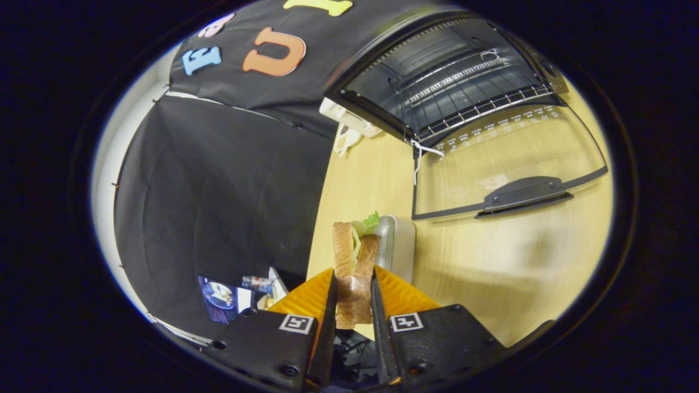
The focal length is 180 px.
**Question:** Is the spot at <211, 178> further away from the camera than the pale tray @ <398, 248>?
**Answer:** Yep

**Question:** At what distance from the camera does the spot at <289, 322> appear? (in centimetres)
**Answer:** Maybe 6.0 cm.

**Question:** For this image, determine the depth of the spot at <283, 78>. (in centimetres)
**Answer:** Estimated at 54.3 cm.

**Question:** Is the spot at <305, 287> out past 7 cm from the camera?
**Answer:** Yep

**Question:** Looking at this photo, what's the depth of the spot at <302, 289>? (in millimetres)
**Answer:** Estimated at 104 mm.

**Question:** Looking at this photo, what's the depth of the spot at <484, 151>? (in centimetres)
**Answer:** Its depth is about 17.7 cm.

